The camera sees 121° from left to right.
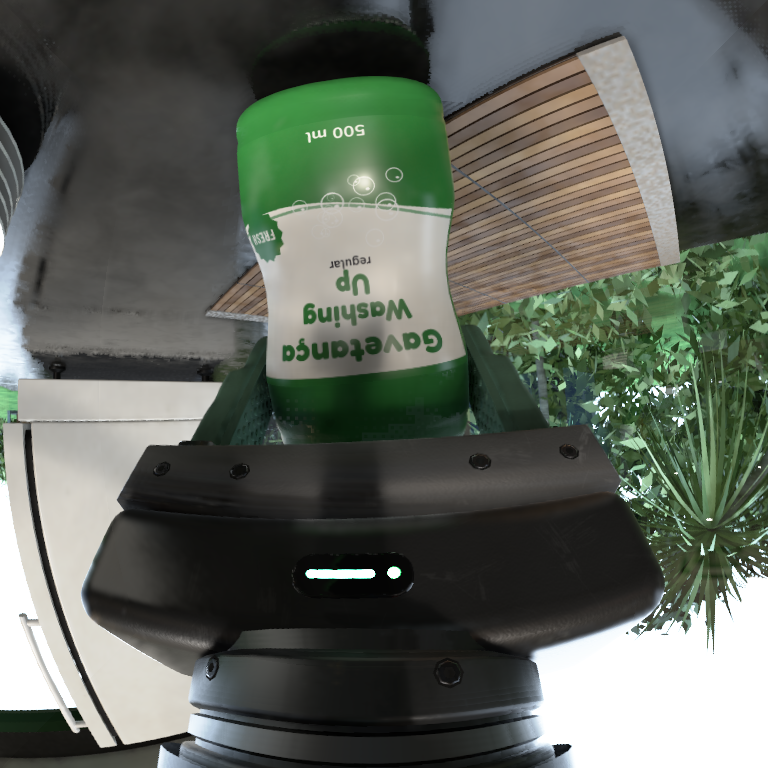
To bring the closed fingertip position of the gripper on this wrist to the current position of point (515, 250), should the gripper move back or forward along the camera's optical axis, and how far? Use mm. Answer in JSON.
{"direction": "forward", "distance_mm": 102}

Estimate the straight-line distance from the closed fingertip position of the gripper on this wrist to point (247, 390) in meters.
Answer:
0.06

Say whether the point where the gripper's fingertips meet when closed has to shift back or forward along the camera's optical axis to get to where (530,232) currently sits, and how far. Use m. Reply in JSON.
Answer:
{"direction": "forward", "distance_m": 0.070}

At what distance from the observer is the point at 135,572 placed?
0.05 metres

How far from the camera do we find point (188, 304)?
0.34 m

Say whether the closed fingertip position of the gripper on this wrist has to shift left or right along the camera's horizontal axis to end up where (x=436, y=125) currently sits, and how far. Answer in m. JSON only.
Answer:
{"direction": "right", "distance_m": 0.024}

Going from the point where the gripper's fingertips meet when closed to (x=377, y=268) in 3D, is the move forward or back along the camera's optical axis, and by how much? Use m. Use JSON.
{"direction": "back", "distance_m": 0.053}

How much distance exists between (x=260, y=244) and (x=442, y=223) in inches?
2.39

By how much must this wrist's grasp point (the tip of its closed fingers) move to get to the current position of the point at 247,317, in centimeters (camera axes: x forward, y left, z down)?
(23.2, 15.1, -6.1)

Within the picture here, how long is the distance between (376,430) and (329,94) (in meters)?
0.11

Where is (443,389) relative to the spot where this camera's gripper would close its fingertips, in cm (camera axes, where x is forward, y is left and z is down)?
(-4.0, -2.7, 1.8)

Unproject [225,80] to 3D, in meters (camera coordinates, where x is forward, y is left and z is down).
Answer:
(0.094, 0.060, -0.115)

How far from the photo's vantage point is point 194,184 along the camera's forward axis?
0.15 metres

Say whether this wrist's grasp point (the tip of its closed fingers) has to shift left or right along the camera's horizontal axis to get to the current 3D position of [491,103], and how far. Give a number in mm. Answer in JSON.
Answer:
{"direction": "right", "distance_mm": 52}

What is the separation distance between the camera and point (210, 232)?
0.682ft

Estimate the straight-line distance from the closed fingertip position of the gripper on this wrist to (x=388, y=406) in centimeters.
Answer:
4.9

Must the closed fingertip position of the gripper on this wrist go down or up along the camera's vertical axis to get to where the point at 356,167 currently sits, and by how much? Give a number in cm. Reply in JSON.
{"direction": "up", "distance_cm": 5.0}

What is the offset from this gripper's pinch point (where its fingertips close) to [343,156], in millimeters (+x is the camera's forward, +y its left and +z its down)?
(-68, 5, -53)

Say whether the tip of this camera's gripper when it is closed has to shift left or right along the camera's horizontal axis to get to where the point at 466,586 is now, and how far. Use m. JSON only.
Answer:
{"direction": "right", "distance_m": 0.019}

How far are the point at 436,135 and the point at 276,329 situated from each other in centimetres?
8.5
